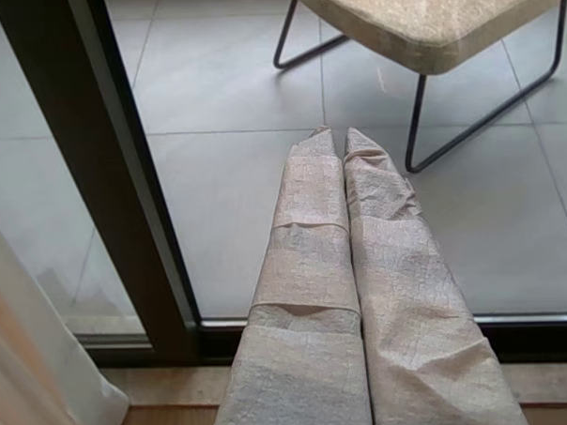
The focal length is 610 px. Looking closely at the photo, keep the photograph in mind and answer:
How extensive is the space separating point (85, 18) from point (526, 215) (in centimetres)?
97.5

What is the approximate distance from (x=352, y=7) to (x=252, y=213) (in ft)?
1.537

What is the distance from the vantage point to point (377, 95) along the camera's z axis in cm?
150.0

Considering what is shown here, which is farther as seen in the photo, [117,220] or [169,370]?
[169,370]

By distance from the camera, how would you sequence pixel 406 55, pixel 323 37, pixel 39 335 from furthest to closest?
pixel 323 37 → pixel 406 55 → pixel 39 335

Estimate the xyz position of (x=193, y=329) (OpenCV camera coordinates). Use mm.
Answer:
(-158, 208, 1079)

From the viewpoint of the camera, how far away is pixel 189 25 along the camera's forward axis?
1.716 meters

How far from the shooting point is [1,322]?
67.5cm

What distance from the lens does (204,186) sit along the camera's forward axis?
1.355 metres

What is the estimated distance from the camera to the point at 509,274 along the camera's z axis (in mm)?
1187

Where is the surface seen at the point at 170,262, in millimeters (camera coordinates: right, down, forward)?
(-173, 78, 931)

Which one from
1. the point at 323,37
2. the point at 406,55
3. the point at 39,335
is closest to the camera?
the point at 39,335

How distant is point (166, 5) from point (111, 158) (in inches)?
46.71

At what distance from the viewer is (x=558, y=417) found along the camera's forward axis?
3.467ft

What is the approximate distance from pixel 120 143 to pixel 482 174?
876 mm

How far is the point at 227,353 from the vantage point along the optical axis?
113.8cm

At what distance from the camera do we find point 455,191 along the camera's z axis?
131.5 cm

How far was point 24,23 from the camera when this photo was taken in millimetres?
599

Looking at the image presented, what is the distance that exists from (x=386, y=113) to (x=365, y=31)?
0.983ft

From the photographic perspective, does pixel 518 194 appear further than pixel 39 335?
Yes

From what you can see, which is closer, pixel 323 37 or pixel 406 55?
pixel 406 55

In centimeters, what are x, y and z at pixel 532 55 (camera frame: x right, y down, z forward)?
(61.3, -38.4, 149.5)

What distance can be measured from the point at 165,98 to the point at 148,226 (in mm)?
781
